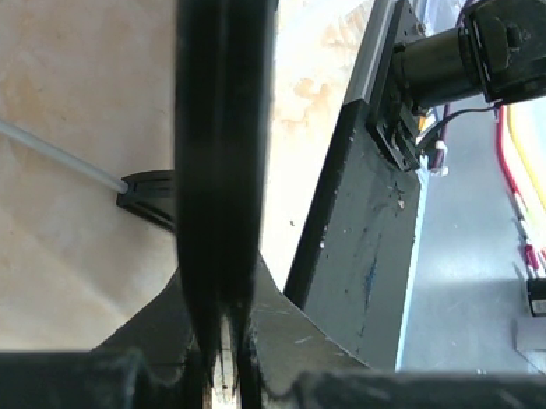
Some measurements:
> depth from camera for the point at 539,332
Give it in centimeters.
It's about 68.6 centimetres away.
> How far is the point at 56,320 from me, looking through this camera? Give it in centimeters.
About 19.2 centimetres.
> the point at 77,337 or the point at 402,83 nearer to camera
The point at 77,337 is closest.
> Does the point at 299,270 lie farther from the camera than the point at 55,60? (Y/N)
Y
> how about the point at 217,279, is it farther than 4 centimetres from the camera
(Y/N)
Y
